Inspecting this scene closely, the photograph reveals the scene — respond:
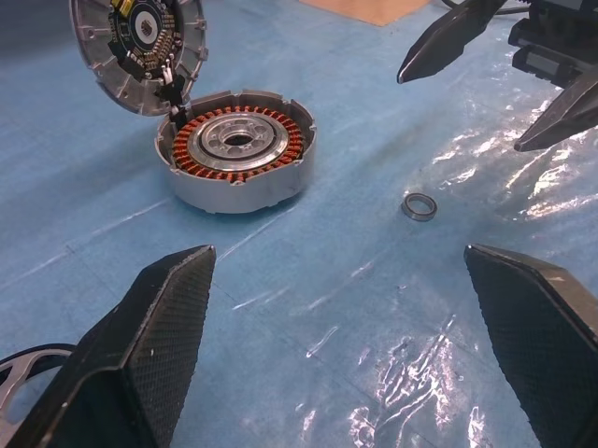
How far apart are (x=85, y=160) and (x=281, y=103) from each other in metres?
0.130

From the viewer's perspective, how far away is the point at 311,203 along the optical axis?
0.693ft

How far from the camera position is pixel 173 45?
8.61 inches

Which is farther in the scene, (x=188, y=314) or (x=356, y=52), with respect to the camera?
(x=356, y=52)

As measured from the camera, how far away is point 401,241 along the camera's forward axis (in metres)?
0.193

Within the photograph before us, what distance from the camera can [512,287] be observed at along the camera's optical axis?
80mm

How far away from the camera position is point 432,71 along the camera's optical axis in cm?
21.4

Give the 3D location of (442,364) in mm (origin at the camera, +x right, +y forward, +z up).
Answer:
(59, 152, -57)

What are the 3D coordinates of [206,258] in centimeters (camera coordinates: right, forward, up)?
(-2.4, 9.7, -0.8)

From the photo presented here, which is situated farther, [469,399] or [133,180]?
[133,180]

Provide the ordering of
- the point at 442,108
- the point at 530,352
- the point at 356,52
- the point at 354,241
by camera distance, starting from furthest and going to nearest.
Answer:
the point at 356,52 > the point at 442,108 > the point at 354,241 > the point at 530,352

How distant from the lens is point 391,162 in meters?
0.236

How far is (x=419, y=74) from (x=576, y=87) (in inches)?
3.03

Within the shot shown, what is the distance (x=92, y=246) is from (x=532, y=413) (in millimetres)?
194

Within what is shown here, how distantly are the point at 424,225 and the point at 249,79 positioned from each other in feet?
0.628

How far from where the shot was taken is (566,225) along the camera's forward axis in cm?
20.2

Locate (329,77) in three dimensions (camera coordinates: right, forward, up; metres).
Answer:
(0.024, 0.307, 0.124)

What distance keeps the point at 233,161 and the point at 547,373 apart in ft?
0.561

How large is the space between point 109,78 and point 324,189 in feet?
0.414

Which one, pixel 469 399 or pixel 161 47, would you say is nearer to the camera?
pixel 469 399

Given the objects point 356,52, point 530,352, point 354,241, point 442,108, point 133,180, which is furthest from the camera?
point 356,52

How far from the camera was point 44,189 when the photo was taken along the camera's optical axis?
0.215 m

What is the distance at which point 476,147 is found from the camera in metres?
0.249
